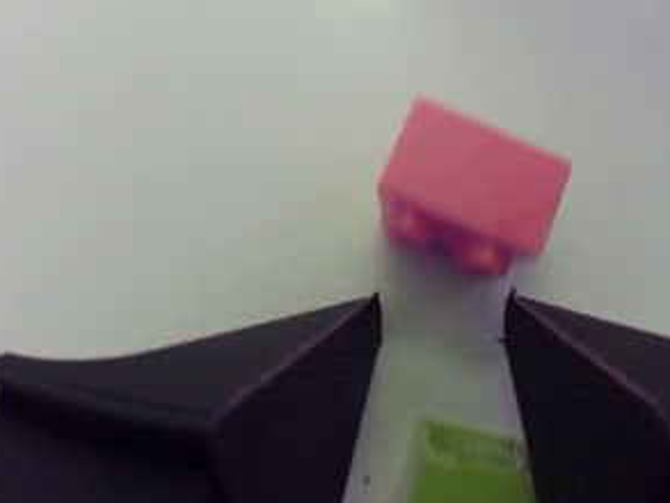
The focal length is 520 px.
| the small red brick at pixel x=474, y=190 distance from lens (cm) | 8.7 |
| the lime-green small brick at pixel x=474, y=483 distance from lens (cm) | 8.2 |
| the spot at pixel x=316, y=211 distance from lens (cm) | 12.1 |
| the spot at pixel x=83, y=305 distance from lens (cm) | 12.6 |
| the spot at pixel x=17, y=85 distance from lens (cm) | 13.5 |
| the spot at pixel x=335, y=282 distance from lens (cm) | 11.9 |
